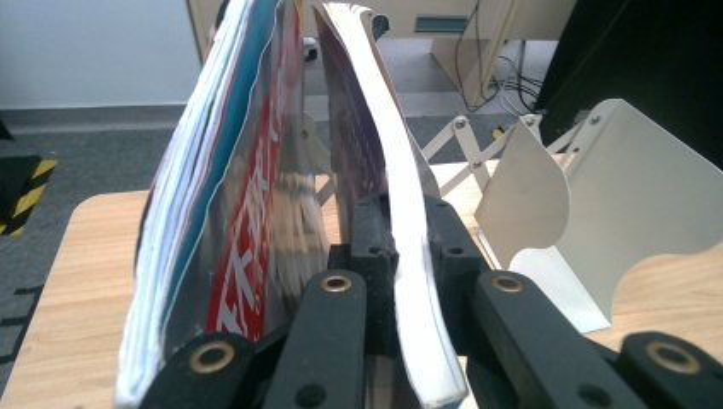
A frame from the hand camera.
Query: Is the surface at (x=41, y=374) at less than 19cm from the camera? Write 1 for yes and 0 for no.
Result: 0
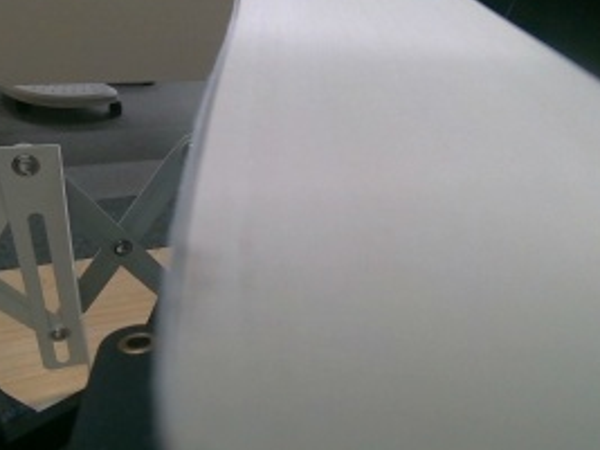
Query: Is the surface at (x=52, y=136) at less than 80cm from the camera? Write 1 for yes and 0 for no.
Result: 0
